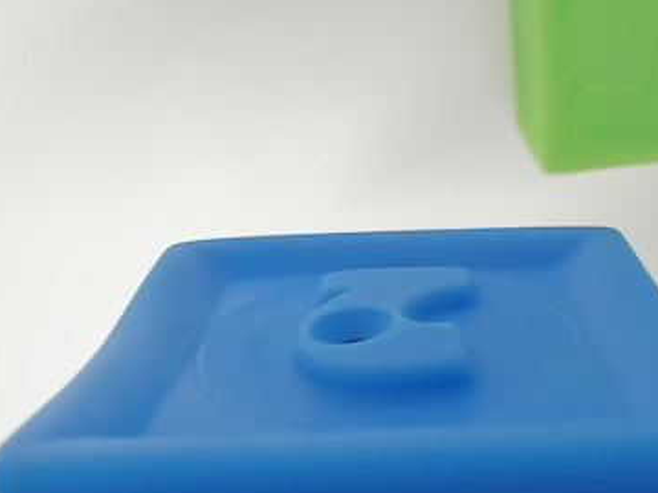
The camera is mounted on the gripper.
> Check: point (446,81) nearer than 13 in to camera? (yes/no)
yes
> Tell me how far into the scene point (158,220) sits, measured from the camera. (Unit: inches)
10.4 in
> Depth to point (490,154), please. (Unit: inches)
9.8 in
